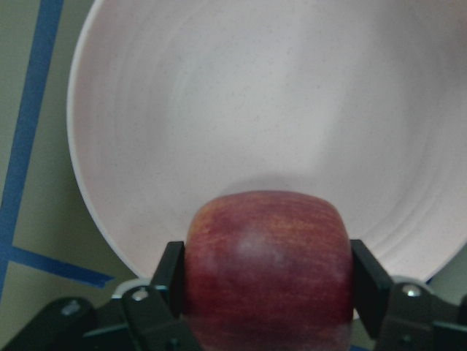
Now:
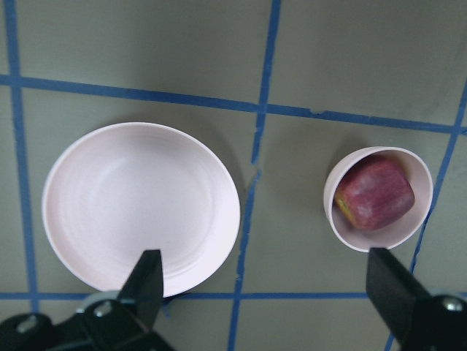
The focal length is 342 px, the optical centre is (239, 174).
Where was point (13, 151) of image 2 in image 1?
out of view
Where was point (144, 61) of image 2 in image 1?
out of view
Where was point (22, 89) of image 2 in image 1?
out of view
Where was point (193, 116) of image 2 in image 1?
out of view
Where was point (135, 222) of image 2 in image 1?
[256, 156]
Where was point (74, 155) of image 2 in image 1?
out of view
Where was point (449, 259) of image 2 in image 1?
out of view
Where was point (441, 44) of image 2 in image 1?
out of view
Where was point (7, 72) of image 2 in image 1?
out of view
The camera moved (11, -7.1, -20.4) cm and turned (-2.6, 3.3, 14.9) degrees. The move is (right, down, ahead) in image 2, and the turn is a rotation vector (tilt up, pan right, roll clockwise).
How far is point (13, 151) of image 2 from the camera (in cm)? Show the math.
Same point in image 1: out of view, so can't triangulate
Depth: about 33.9 cm
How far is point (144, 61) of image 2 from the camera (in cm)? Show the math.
Same point in image 1: out of view, so can't triangulate
Depth: about 33.2 cm
